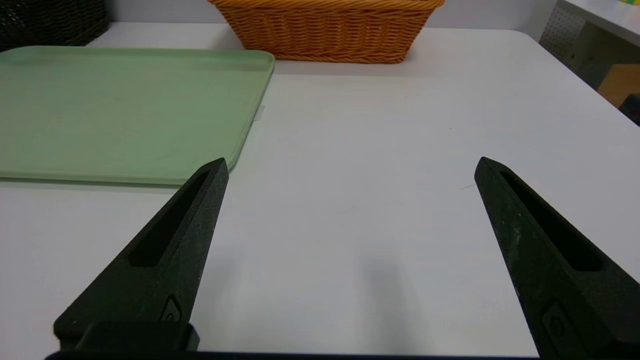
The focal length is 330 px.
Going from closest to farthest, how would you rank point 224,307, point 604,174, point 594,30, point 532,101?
point 224,307 → point 604,174 → point 532,101 → point 594,30

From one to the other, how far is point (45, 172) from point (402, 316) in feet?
1.033

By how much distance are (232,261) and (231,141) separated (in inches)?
5.39

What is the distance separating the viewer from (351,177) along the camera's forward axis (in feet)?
0.908

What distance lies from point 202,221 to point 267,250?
13.1 cm

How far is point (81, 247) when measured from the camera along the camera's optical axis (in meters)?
0.222

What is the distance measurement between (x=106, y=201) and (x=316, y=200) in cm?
16.6

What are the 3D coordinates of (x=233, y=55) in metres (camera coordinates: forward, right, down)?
(0.451, -0.125, -0.177)

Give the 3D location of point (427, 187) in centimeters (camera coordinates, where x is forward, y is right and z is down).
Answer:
(26.8, 8.7, 0.4)

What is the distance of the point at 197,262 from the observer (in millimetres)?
92

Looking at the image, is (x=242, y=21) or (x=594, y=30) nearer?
(x=242, y=21)

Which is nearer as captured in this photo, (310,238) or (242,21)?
(310,238)

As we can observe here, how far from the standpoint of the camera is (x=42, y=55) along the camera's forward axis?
456 millimetres

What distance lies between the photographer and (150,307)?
0.215ft

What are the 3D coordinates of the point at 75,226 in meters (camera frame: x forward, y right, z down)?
(0.237, -0.182, 0.032)

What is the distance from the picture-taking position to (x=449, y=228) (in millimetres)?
236

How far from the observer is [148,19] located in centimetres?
58.9

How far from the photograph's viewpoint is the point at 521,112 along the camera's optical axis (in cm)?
35.6

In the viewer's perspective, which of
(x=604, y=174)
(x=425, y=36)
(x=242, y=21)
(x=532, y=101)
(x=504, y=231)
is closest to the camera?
(x=504, y=231)

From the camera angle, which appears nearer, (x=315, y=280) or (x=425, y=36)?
(x=315, y=280)

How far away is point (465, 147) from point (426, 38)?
298 millimetres

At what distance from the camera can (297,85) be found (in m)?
0.401

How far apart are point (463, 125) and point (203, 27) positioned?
47.4 cm
